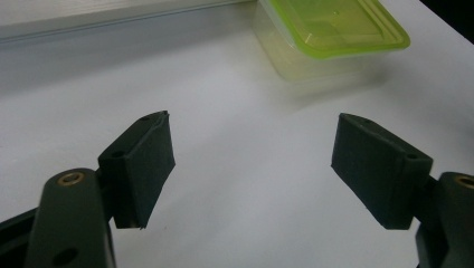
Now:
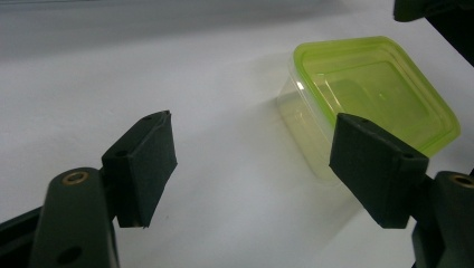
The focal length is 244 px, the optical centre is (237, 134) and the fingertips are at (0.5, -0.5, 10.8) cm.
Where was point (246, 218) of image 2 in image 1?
[244, 223]
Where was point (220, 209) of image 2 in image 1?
[219, 215]
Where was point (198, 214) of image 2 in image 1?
[196, 222]
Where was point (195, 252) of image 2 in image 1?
[193, 260]
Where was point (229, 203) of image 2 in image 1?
[227, 209]
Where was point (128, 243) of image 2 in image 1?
[127, 251]
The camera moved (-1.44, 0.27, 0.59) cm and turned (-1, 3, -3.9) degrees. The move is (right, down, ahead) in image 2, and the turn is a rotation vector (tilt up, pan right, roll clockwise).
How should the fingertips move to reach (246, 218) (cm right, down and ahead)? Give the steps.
In image 1: (244, 223)
Lens distortion: small
With the camera's turn undone = (244, 223) rotated by (1, -3, 3.9) degrees = (225, 218)
Shift in x = 225 - 246 = -21 px
Pixels from centre = 225 - 237 = -12 px
Depth = (focal length * move right - pixels from centre * move ahead) / shift = (244 * (-1.44) - (-12) * 0.59) / (-21) = (-351.36 - (-7.08)) / (-21) = -344.28 / (-21) = 16.4 cm
Right of the camera = (x - centre x) * depth / focal length = (246 - 237) * 16.4 / 244 = 0.6 cm
Down from the camera = (y - centre y) * depth / focal length = (218 - 134) * 16.4 / 244 = 5.6 cm
From the fingertips = (right, down, depth) - fingertips = (0.6, 5.6, 16.4) - (0.5, -0.5, 10.8) = (0.1, 6.1, 5.6) cm
Would the fingertips close on that exact spot? no
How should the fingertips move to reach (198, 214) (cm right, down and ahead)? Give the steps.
In image 1: (196, 222)
Lens distortion: small
With the camera's turn undone = (196, 222) rotated by (1, -3, 3.9) degrees = (177, 215)
Shift in x = 177 - 198 = -21 px
Pixels from centre = 177 - 237 = -60 px
Depth = (focal length * move right - pixels from centre * move ahead) / shift = (244 * (-1.44) - (-60) * 0.59) / (-21) = (-351.36 - (-35.4)) / (-21) = -315.96 / (-21) = 15.0 cm
Right of the camera = (x - centre x) * depth / focal length = (198 - 237) * 15.0 / 244 = -2.4 cm
Down from the camera = (y - centre y) * depth / focal length = (214 - 134) * 15.0 / 244 = 4.9 cm
From the fingertips = (right, down, depth) - fingertips = (-2.4, 4.9, 15.0) - (0.5, -0.5, 10.8) = (-2.9, 5.4, 4.2) cm
Would the fingertips close on that exact spot? no
